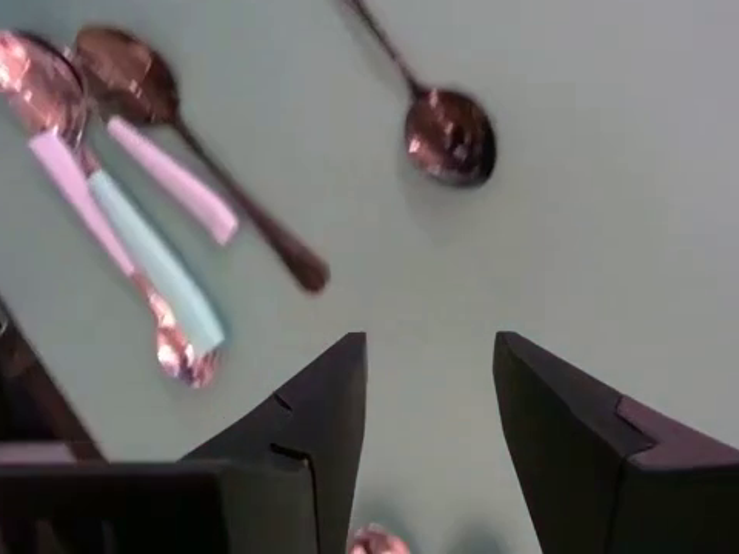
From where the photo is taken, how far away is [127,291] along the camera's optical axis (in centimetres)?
28.1

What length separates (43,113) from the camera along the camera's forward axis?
27.0 cm

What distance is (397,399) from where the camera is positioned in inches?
9.97

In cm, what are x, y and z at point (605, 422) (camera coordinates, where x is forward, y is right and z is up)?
(6.7, 3.3, -2.0)

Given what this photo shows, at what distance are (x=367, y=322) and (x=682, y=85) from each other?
17.9 cm

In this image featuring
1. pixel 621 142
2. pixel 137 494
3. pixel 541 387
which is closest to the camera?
pixel 137 494

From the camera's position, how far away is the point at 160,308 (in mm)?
265

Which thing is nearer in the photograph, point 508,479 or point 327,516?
point 327,516

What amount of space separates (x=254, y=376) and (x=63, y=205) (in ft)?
0.467

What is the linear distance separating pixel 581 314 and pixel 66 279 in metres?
0.274

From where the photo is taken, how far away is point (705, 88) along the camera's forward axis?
0.208m

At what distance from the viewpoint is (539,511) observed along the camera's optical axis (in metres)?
0.084

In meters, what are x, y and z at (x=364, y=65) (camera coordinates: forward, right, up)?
(0.241, -0.002, 0.101)

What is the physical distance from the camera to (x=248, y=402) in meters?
0.272

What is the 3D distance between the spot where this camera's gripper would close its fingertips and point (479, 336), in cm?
13.8

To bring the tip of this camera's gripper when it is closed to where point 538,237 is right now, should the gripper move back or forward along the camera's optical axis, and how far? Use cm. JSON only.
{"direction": "forward", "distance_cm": 12.2}

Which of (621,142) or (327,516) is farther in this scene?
(621,142)

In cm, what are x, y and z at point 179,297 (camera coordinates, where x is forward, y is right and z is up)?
(26.2, -9.7, -1.1)

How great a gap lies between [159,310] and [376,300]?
11.3 cm

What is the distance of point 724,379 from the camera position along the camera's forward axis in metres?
0.217

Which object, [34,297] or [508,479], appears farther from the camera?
[34,297]

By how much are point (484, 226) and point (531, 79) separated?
0.070 meters

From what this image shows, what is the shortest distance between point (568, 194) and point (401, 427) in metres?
0.139

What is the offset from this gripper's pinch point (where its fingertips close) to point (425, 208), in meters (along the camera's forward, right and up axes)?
(0.133, 0.011, 0.051)

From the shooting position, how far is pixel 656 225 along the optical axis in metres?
0.218

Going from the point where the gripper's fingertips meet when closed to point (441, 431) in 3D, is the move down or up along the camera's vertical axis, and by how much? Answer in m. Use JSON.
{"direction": "down", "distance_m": 0.059}

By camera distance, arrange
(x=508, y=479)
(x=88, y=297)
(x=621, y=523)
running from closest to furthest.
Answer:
(x=621, y=523)
(x=508, y=479)
(x=88, y=297)
